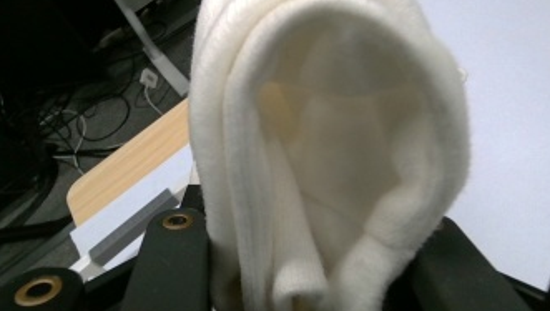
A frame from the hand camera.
The depth at the point at x=65, y=138 is one hundred fifty-one centimetres.
Of the point at x=301, y=306 and the point at x=103, y=120, the one with the larger depth is the point at x=103, y=120.
Checking the point at x=32, y=180 against the point at x=279, y=228, the one with less depth is the point at x=279, y=228.
The Euclidean distance from the point at x=103, y=120 to the point at x=32, y=180 measures thirty-seven centimetres.
Along the optical axis, the point at x=90, y=123 is offset behind the point at x=233, y=190 by one hundred forty-six centimetres.
The direct distance between the point at x=301, y=306 and the point at x=233, y=190 works out to three centimetres.
